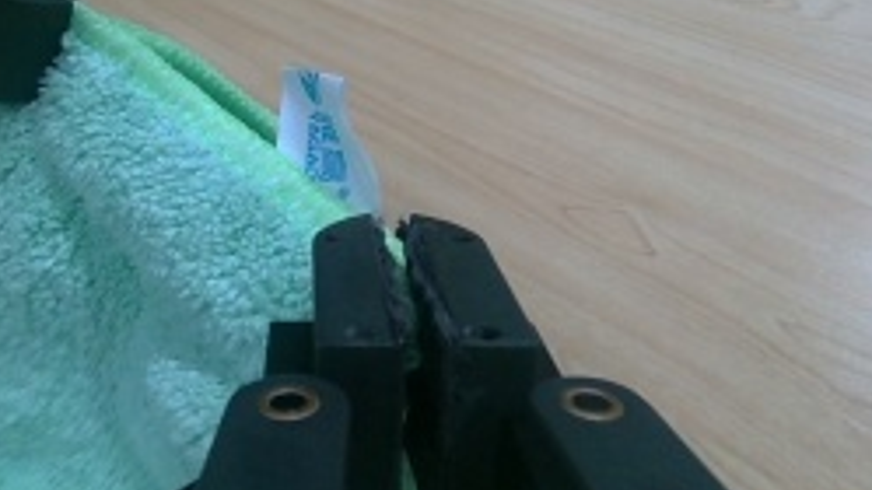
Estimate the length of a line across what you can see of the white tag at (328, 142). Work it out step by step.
Actual span ≈ 1.0 cm
Opposite edges: (288, 157), (355, 134)
Span in the image = √((355 − 288)² + (157 − 134)²) = 71 px
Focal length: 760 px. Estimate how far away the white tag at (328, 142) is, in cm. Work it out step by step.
Depth = focal length × actual span ÷ span in the image = 760 × 1.0 ÷ 71 = 10.7 cm
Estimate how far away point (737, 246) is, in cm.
22.9
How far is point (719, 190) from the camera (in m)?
0.25
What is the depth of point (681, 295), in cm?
21.7
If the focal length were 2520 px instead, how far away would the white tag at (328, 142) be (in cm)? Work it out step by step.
Depth = focal length × actual span ÷ span in the image = 2520 × 1.0 ÷ 71 = 35.5 cm
